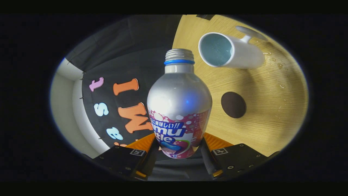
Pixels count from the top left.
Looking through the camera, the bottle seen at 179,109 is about 2.5 inches away.
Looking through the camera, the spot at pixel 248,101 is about 5.6 inches away.
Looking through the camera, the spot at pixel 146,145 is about 3.3 inches away.
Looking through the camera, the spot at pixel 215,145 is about 3.2 inches away.
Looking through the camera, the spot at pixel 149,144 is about 3.5 inches away.
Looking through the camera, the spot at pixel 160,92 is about 2.7 inches away.
